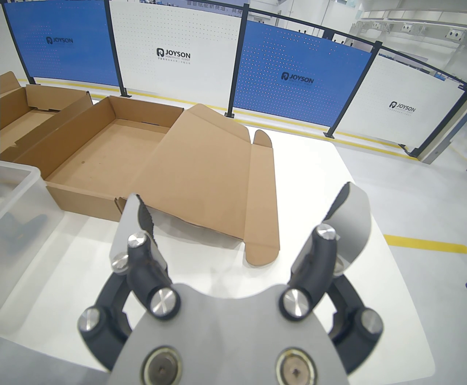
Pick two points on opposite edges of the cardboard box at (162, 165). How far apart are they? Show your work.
Physical size ≈ 48.6 cm
Edges: (51, 133), (276, 198)
Size in pixels = √((276 - 51)² + (198 - 133)²) = 234 px
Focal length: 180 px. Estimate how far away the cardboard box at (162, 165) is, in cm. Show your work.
Depth = focal length · physical size / size in pixels = 180 · 48.6 / 234 = 37.4 cm
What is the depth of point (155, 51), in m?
1.997
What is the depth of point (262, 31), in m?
1.788
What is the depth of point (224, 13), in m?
1.774
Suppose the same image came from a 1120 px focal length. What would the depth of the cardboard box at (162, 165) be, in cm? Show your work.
Depth = focal length · physical size / size in pixels = 1120 · 48.6 / 234 = 232.6 cm
